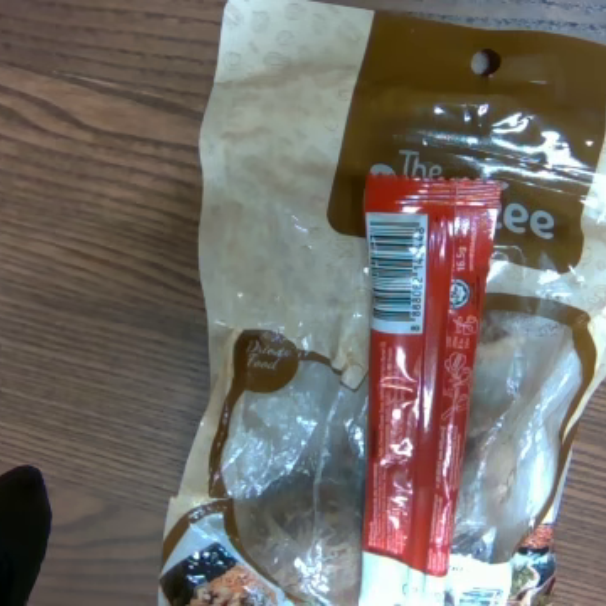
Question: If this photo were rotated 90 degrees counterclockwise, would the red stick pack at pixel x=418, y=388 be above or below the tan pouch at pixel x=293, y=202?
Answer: above

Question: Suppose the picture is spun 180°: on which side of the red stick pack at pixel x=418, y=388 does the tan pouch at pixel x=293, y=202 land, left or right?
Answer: right

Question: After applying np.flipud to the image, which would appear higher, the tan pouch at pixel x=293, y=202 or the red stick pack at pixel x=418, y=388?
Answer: the red stick pack

